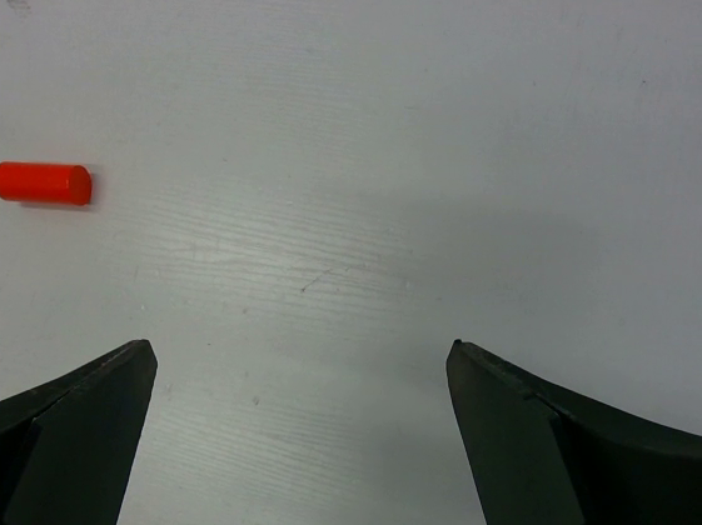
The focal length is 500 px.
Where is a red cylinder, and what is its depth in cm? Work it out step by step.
Location: (19, 181)
Edges: (41, 201), (43, 164)
Apparent size = sqrt((43 - 41)^2 + (201 - 164)^2) = 37 px
Physical size: about 2.2 cm
Depth = focal length * physical size / apparent size = 500 * 2.2 / 37 = 29.7 cm
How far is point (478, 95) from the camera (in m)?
0.271
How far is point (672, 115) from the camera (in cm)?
25.5
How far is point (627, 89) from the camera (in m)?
0.259
